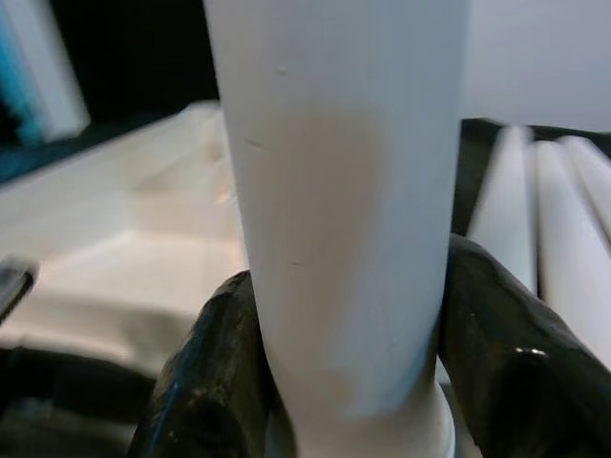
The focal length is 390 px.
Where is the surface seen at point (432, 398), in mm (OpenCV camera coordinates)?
(26, 36, 79)

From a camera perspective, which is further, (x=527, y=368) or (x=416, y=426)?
(x=416, y=426)

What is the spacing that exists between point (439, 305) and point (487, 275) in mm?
10

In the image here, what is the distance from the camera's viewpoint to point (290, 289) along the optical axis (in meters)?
0.062

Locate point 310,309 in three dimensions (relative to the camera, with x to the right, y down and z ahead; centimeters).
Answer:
(0.1, 1.4, 6.2)

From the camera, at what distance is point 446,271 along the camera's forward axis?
7.1 centimetres

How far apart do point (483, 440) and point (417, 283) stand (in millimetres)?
28

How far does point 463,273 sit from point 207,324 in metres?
0.045

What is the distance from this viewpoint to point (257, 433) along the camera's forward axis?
0.064 meters

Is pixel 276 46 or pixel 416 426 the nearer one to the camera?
pixel 276 46

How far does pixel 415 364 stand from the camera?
7.1cm

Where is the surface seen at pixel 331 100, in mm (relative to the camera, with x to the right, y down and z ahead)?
(3, -17, 52)

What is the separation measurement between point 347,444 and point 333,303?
33mm

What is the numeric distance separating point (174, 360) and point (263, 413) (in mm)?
19

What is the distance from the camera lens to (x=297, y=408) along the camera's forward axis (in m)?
0.072

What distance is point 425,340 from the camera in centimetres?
7.1

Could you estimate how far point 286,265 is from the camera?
0.060 metres

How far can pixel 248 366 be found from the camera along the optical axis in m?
0.063

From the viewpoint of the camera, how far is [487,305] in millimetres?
62
